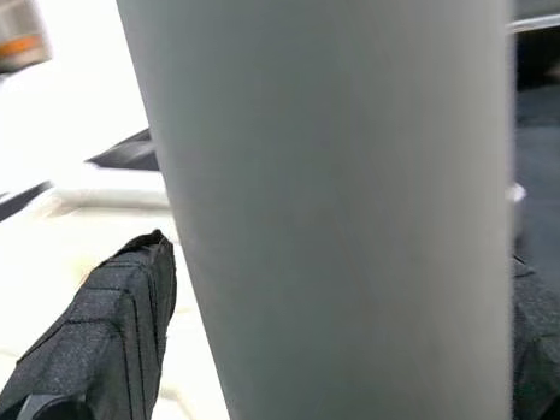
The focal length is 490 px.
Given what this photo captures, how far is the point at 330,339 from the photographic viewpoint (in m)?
0.059

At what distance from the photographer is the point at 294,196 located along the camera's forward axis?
2.13 inches

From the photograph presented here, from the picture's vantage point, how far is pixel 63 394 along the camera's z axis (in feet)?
0.194

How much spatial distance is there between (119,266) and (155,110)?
0.035 m

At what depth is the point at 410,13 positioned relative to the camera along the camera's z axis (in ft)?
0.158

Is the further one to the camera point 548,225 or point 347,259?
point 548,225

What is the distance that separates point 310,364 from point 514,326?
3.1 cm

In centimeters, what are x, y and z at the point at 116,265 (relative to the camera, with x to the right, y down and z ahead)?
(-2.9, 1.0, 8.5)

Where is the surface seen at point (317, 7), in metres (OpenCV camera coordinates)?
(0.004, -0.019, 0.046)

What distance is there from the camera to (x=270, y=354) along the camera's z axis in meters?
0.064

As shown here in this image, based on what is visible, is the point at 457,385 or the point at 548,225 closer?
the point at 457,385

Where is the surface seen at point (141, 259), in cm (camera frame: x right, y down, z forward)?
(-2.5, 0.9, 8.8)

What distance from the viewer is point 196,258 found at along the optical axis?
0.065 meters

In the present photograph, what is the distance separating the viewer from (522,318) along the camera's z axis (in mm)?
71

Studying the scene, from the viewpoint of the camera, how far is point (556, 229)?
1.490 ft

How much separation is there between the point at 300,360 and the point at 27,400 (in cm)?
3.4

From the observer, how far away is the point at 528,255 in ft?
1.370

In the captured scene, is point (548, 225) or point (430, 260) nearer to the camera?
point (430, 260)

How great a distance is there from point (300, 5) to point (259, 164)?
0.67 inches

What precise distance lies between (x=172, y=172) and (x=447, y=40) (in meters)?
0.036
